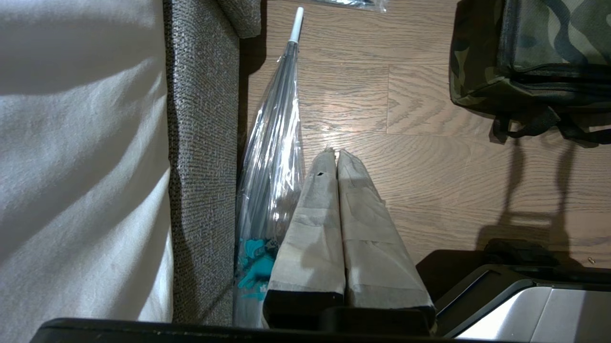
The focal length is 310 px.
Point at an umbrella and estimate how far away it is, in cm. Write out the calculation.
Pixel: (272, 172)
Opposite edges: (244, 162), (302, 172)
Span in the image = √((302 - 244)² + (172 - 162)²) = 59 px
True span ≈ 10.6 cm
Depth = focal length · true span / span in the image = 310 · 10.6 / 59 = 55.7 cm
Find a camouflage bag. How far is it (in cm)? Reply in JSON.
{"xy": [531, 53], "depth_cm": 41.0}
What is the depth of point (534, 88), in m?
0.428
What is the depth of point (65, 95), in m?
0.152
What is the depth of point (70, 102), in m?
0.155
